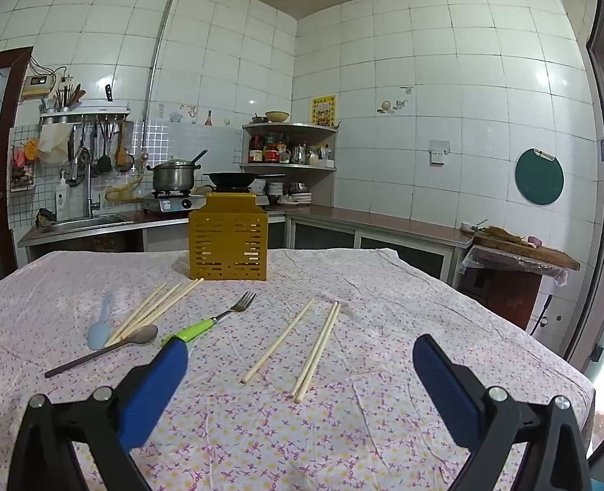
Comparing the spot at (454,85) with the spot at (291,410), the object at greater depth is the spot at (454,85).
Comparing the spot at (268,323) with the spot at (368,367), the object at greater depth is the spot at (268,323).
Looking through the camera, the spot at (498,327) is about 0.333 meters away.
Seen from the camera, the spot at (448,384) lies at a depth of 0.073 meters.
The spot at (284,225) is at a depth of 1.745 meters.
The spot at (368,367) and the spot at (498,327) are 0.246 meters apart.
